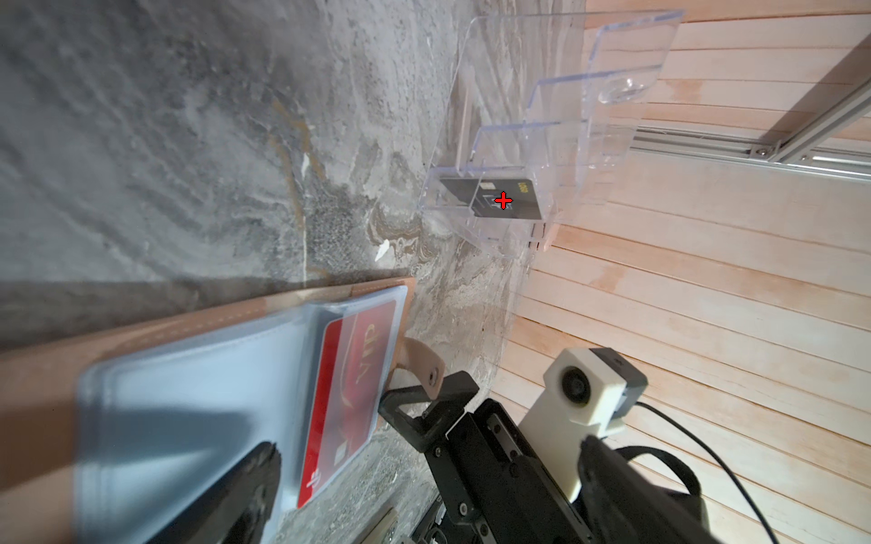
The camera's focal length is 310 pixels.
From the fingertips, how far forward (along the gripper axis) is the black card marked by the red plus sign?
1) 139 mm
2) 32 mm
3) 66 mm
1)

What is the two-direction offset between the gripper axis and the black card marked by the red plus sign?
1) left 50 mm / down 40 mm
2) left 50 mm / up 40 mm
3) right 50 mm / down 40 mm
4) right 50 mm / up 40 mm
4)

